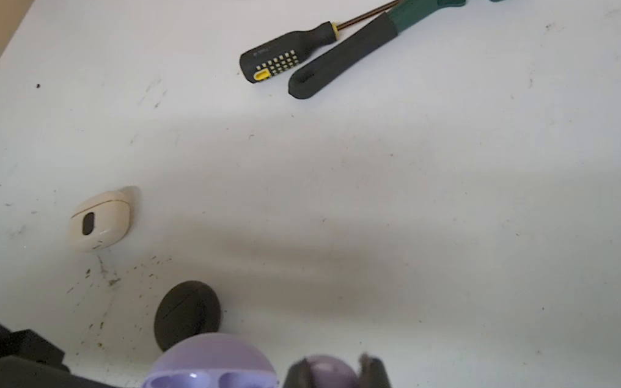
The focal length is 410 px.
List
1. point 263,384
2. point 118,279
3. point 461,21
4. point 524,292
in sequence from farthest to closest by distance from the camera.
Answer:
point 118,279 → point 461,21 → point 524,292 → point 263,384

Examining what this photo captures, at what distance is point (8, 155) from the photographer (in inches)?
19.17

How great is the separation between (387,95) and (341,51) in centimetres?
5.7

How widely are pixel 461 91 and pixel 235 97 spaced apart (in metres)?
0.21

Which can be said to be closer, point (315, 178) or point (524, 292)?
point (524, 292)

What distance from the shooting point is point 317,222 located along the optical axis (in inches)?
12.34

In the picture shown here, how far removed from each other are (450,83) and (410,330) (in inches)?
6.93

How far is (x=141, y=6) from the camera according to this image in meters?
0.52

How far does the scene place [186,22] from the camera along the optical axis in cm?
46.8

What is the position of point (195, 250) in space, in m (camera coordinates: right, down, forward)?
(-0.091, 0.041, 0.345)

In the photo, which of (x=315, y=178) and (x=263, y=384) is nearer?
(x=263, y=384)

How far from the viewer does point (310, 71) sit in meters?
0.35

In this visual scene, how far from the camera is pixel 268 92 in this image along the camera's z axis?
380 millimetres

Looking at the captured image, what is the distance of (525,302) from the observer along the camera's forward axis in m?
0.24

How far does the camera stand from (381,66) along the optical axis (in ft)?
1.13

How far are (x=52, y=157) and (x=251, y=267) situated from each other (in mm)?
282

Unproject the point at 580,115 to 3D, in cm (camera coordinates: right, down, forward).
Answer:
(18.7, -5.1, 26.9)

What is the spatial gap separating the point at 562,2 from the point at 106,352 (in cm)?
44.0

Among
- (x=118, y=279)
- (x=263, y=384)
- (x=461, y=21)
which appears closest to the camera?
(x=263, y=384)

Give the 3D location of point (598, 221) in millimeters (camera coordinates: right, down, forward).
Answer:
(176, 15, 244)

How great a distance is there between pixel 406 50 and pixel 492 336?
219 millimetres

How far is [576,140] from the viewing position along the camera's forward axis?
10.42 inches
